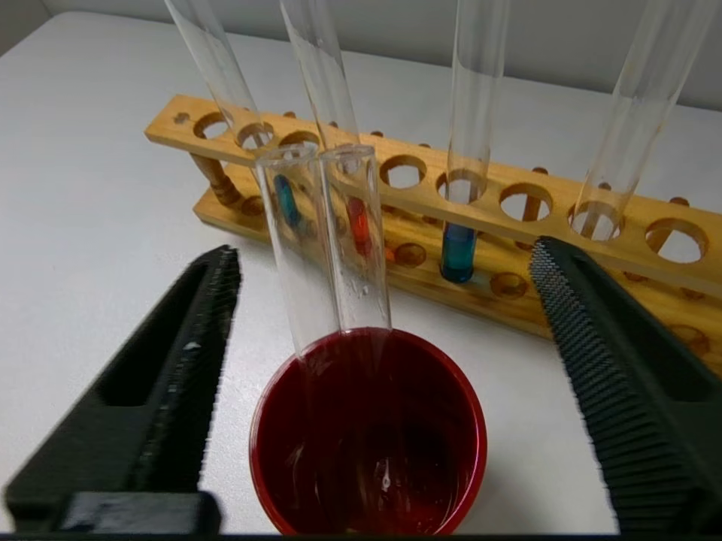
depth of the red cup located at (255, 442)
In centimetres, please. Answer in a sentence. That's 16.7 cm.
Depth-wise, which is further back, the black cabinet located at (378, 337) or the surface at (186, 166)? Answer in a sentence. I don't see a black cabinet.
How far away from the viewer does the rack located at (709, 241) sit (centimetres)? Tell me briefly. Roughly 19.3 cm from the viewpoint.
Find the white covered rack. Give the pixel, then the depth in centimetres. This image doesn't seem to have a white covered rack in it.
